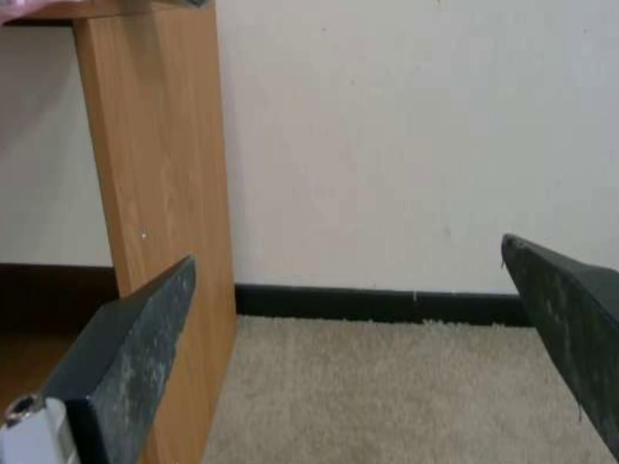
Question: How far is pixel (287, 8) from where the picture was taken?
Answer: 23.3 inches

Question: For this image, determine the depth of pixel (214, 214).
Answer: 23.1 inches

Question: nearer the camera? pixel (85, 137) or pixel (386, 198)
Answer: pixel (85, 137)

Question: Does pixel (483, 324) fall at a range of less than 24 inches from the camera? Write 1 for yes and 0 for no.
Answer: 0

